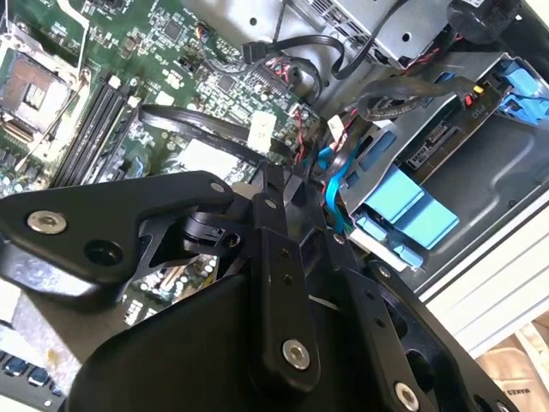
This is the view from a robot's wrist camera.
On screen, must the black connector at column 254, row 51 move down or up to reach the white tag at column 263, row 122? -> Down
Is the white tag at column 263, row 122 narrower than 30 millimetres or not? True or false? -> True
